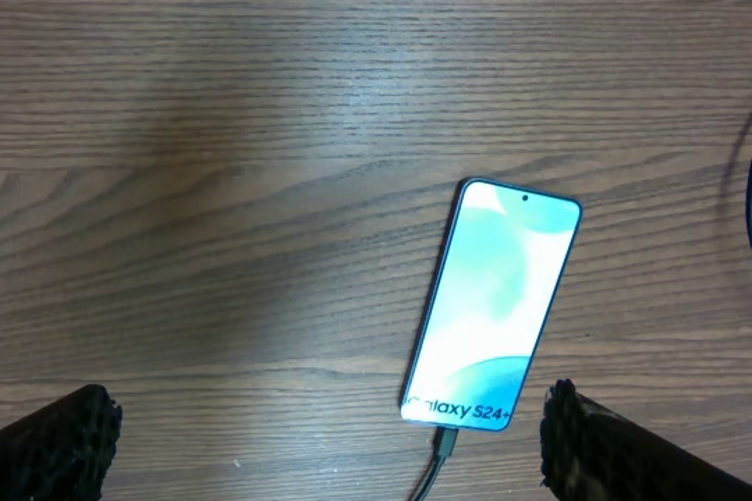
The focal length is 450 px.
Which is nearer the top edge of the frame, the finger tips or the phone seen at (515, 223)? The phone seen at (515, 223).
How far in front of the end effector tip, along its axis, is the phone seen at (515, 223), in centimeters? 17.1
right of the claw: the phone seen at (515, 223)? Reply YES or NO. YES.
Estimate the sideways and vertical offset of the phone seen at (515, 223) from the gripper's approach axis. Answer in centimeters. right 10.5, then down 2.8
